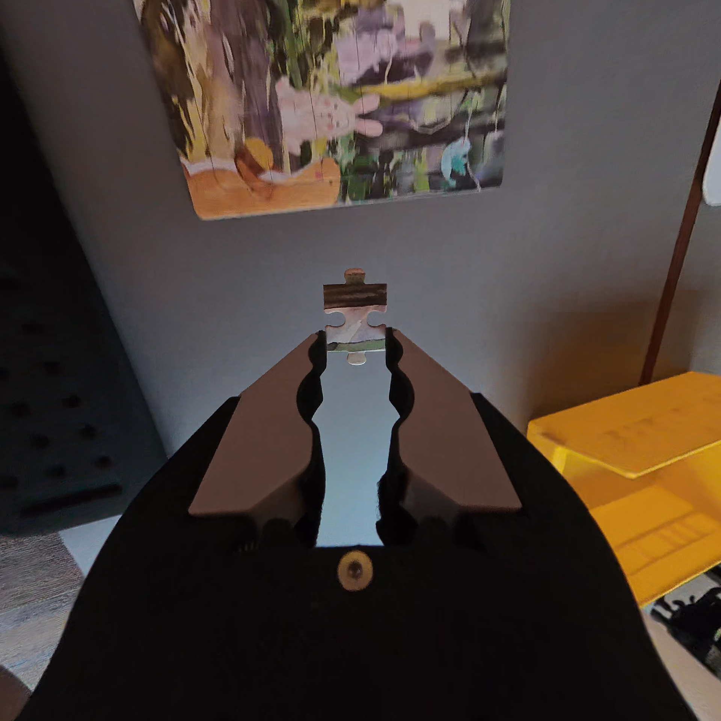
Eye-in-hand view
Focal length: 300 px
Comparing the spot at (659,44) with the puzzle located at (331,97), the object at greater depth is the spot at (659,44).
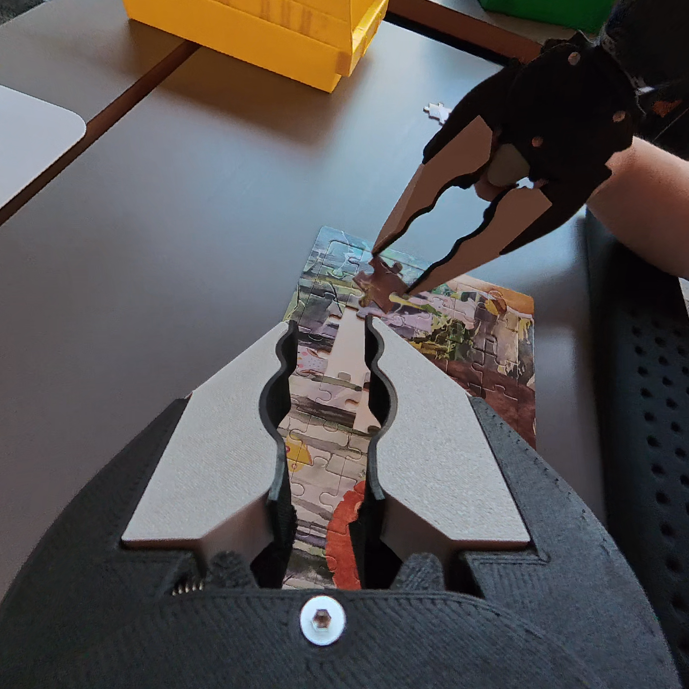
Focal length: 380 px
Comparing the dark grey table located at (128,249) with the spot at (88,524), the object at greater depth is the dark grey table located at (128,249).
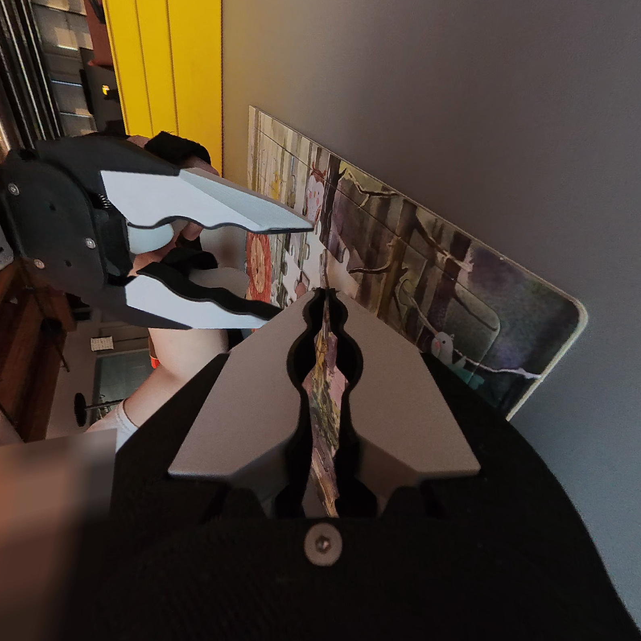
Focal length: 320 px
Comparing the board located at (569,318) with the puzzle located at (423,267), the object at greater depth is the puzzle.
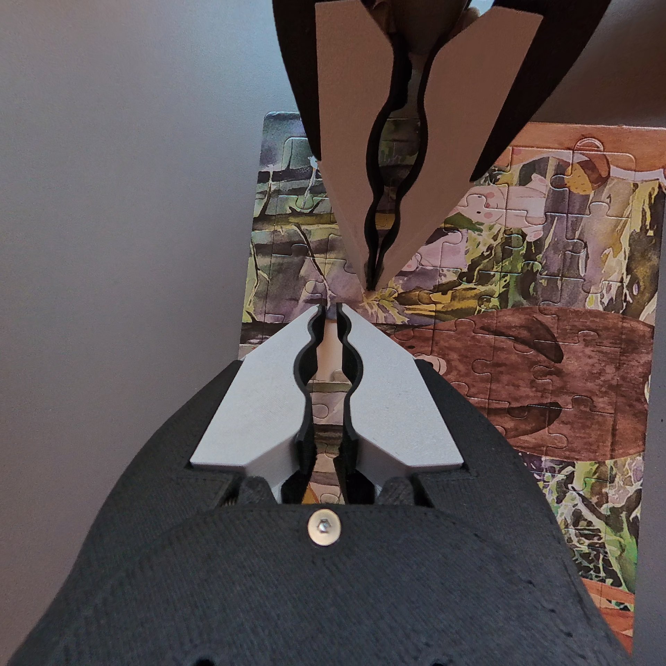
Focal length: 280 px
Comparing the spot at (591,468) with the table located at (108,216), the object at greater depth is the table located at (108,216).
